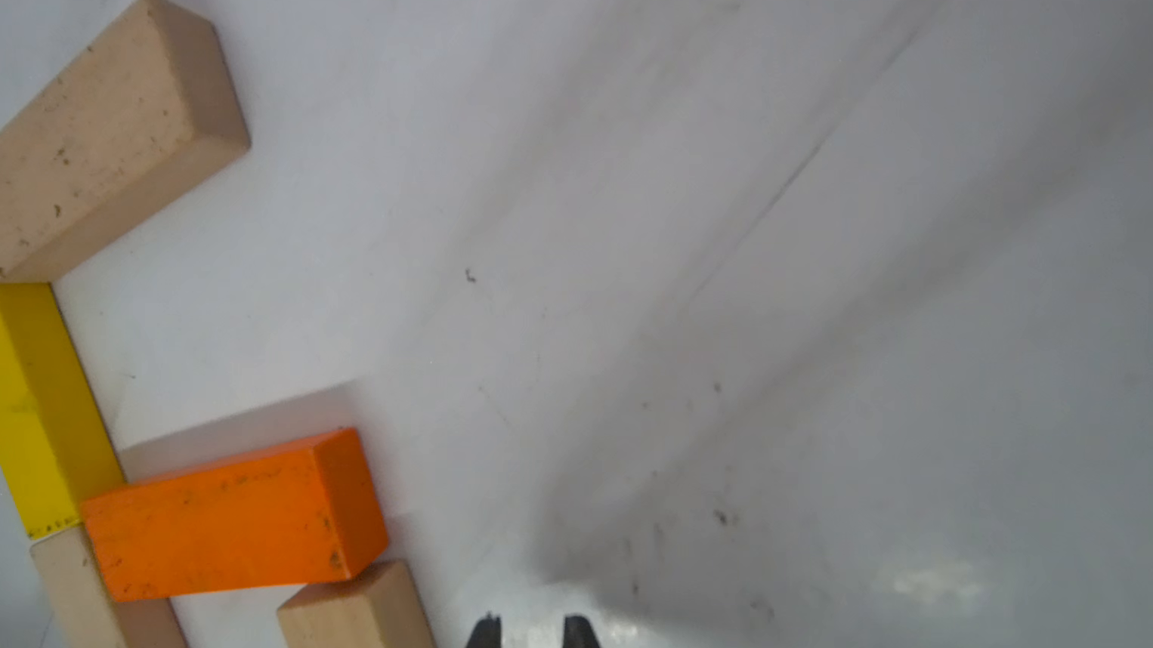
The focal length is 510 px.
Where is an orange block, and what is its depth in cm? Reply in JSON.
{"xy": [264, 518], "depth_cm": 11.4}
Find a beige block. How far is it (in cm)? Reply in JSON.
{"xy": [133, 128], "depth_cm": 10.8}
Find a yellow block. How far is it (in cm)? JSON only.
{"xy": [2, 319], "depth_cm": 13.7}
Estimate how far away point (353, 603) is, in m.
0.110
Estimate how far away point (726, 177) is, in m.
0.084
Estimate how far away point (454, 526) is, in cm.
11.4
